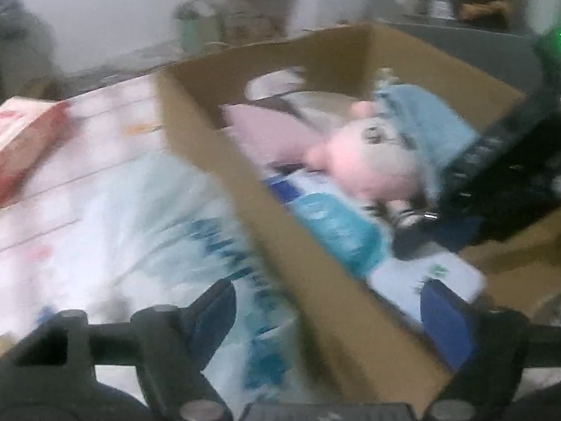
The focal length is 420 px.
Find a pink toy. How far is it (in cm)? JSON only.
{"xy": [367, 156], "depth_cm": 37.4}
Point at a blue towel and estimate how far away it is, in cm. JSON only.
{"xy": [439, 136], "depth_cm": 41.0}
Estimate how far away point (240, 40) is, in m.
1.76
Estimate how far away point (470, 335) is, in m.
0.09
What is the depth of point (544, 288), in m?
0.34
